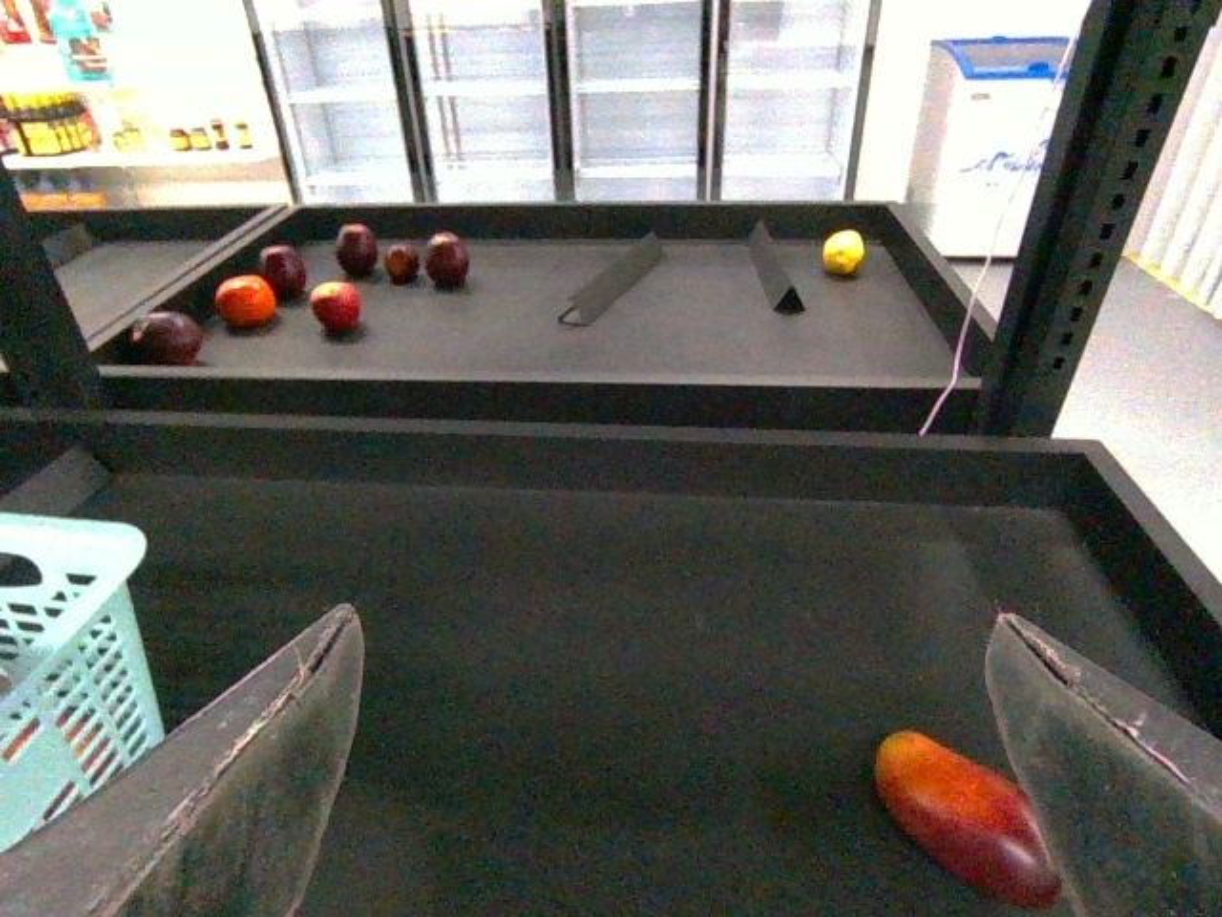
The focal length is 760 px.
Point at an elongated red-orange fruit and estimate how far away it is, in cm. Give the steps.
Location: (965, 816)
Edge pixels: (942, 864), (997, 774)
Size in the image = √((997 − 942)² + (864 − 774)²) = 105 px
True size ≈ 6.6 cm
Distance from the camera = focal length × true size ÷ size in the image = 760 × 6.6 ÷ 105 = 47.8 cm
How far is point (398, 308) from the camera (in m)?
1.214
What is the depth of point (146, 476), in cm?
86.9
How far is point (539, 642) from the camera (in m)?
0.646
